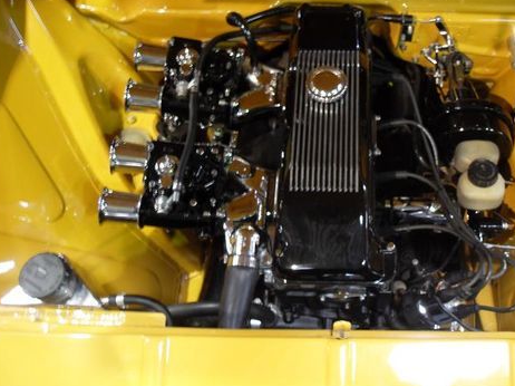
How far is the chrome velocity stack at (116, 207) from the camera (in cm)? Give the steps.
Endpoints: (97, 205), (140, 205)
Actual size ≈ 6.7 cm
Size in the image = 140 - 97 = 43 px
Focal length ≈ 580 px
Depth = focal length · actual size / size in the image = 580 · 6.7 / 43 = 90.4 cm
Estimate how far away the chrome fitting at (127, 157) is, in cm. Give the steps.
Endpoints: (109, 153), (150, 153)
Actual size ≈ 6.6 cm
Size in the image = 150 - 109 = 41 px
Depth = focal length · actual size / size in the image = 580 · 6.6 / 41 = 93.4 cm
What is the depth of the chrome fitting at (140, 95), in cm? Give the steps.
Endpoints: (124, 95), (161, 95)
Actual size ≈ 6.5 cm
Size in the image = 161 - 124 = 37 px
Depth = focal length · actual size / size in the image = 580 · 6.5 / 37 = 101.9 cm
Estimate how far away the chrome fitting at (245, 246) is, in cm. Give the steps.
Endpoints: (245, 223), (245, 267)
Actual size ≈ 6.3 cm
Size in the image = 267 - 223 = 44 px
Depth = focal length · actual size / size in the image = 580 · 6.3 / 44 = 83.0 cm
